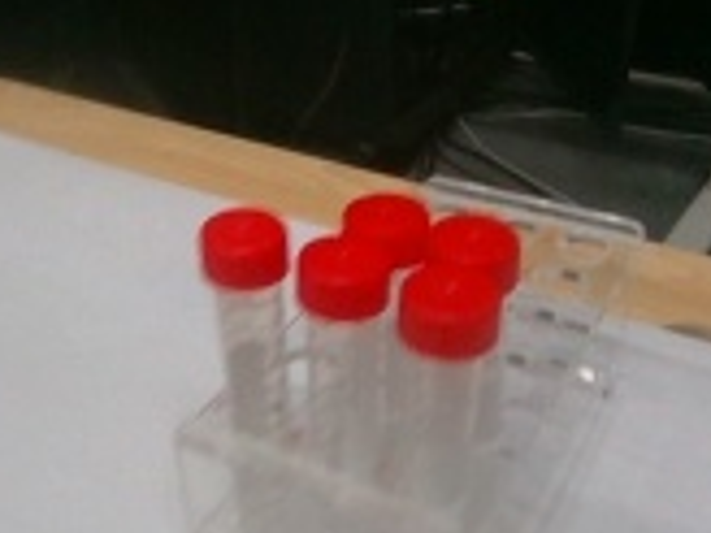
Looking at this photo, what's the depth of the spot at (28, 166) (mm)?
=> Its depth is about 525 millimetres.
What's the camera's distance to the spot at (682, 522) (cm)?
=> That's 30.9 centimetres.
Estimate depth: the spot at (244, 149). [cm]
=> It's roughly 58.5 centimetres from the lens.
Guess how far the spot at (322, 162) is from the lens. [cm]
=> It's about 56.6 centimetres away.
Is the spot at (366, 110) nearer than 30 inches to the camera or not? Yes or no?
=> no
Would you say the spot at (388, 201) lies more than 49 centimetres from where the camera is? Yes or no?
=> no
